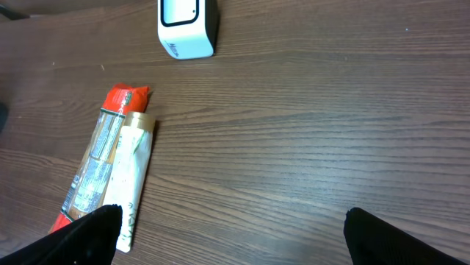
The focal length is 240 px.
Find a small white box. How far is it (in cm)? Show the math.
Pixel: (188, 17)
Edge pixels: (158, 29), (217, 29)
Apparent span = 217 - 158 = 59 px
Real span ≈ 10.0 cm
Distance from the camera = focal length * real span / apparent span = 240 * 10.0 / 59 = 40.7 cm
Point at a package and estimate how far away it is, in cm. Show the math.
Pixel: (134, 143)
Edge pixels: (110, 177), (143, 184)
Apparent span = sqrt((143 - 110)^2 + (184 - 177)^2) = 34 px
Real span ≈ 5.3 cm
Distance from the camera = focal length * real span / apparent span = 240 * 5.3 / 34 = 37.4 cm
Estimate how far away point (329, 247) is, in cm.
28.3
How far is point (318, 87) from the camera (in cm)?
34.6
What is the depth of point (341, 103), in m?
0.328
